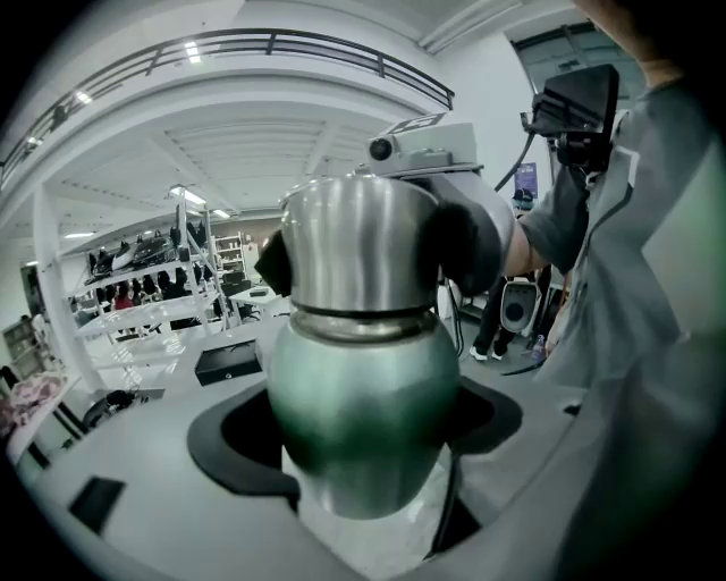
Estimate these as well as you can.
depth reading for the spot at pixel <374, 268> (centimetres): 8
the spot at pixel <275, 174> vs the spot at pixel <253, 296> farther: spot at pixel <275, 174>
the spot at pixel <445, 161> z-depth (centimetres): 9
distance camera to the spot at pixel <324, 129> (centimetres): 166
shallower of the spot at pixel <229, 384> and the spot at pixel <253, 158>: spot at pixel <229, 384>
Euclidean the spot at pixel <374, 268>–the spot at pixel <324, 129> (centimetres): 255
